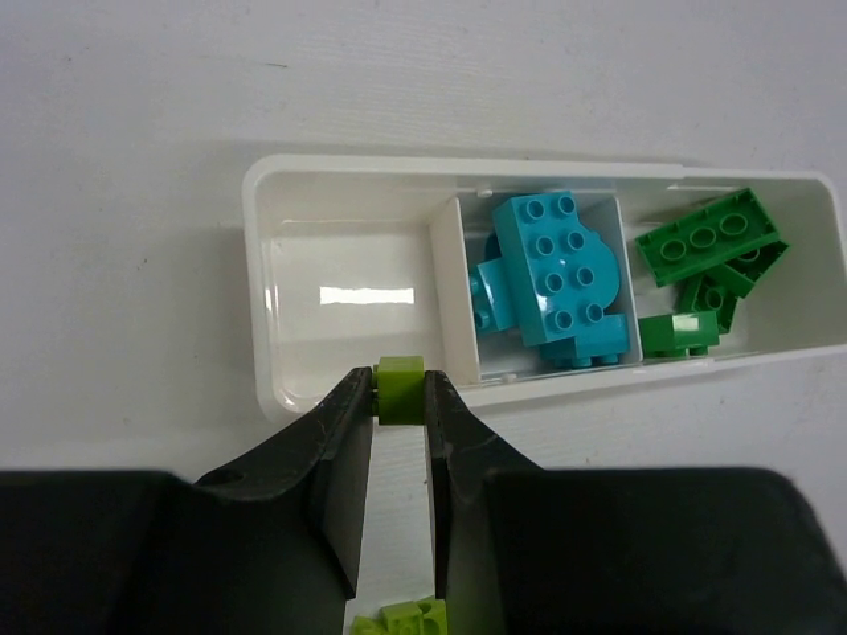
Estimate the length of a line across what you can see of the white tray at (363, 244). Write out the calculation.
Real size: about 9.7 cm
Edges: (538, 161), (556, 394)
Size in the image = sqrt((556 - 538)^2 + (394 - 161)^2) = 234 px
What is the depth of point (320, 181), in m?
0.20
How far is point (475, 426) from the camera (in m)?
0.10
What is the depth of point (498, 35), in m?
0.30
